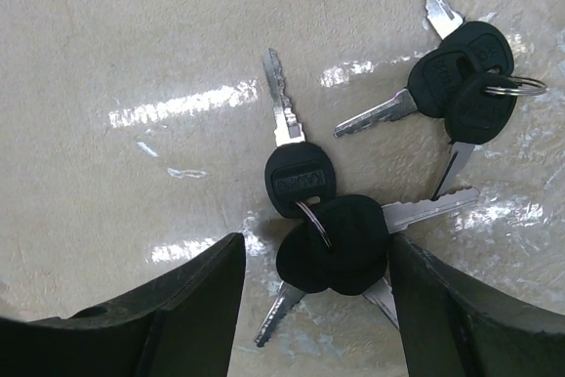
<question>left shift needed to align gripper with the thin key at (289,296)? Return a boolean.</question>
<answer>true</answer>
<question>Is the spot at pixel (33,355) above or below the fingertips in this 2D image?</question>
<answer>below</answer>
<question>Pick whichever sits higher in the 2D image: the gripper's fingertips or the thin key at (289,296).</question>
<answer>the gripper's fingertips</answer>
